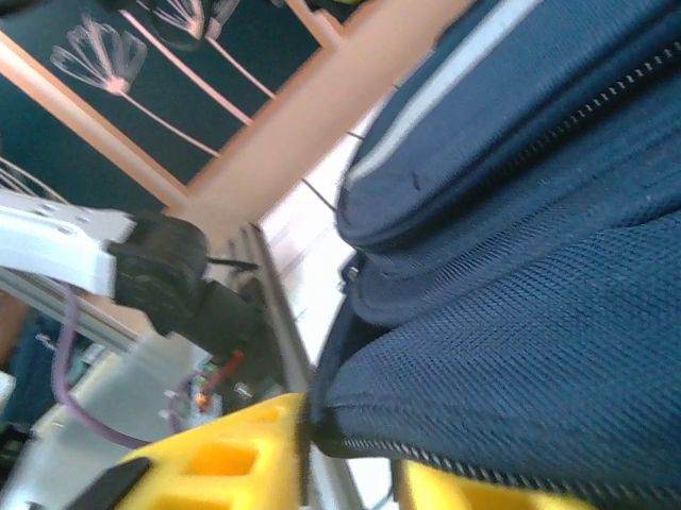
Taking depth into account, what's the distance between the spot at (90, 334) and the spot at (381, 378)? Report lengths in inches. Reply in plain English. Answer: Taking depth into account, the spot at (90, 334) and the spot at (381, 378) are 28.0 inches apart.
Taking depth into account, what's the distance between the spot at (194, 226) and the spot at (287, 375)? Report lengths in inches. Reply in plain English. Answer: Taking depth into account, the spot at (194, 226) and the spot at (287, 375) are 6.4 inches apart.
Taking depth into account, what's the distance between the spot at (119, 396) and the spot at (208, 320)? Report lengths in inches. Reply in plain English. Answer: Taking depth into account, the spot at (119, 396) and the spot at (208, 320) are 12.8 inches apart.
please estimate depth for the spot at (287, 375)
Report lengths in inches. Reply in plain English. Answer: The depth at the spot at (287, 375) is 13.3 inches.
